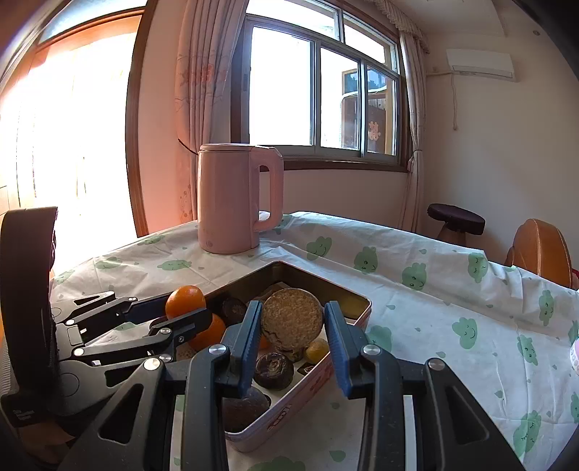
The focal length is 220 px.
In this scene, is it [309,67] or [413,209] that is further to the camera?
[413,209]

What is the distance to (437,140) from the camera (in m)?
1.789

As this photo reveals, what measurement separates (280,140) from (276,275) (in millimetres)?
1209

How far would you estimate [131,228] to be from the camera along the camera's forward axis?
35.64 inches

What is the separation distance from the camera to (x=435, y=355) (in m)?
0.198

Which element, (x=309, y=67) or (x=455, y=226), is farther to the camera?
(x=455, y=226)

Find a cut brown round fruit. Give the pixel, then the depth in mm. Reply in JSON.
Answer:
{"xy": [292, 318], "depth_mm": 108}

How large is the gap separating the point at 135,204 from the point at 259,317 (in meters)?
1.094

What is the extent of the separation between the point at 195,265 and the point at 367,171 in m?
1.635

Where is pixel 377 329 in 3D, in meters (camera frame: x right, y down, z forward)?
(0.105, 0.098, 0.247)

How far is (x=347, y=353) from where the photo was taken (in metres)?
0.075

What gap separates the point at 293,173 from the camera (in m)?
1.295

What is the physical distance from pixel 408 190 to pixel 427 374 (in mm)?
2357

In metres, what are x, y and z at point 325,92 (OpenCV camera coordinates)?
(0.247, -1.148, 1.318)

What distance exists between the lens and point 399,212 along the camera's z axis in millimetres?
2131

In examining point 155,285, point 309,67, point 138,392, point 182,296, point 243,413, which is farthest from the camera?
point 309,67

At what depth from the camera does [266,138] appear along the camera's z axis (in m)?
1.222

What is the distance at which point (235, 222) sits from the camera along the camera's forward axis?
41.7 cm
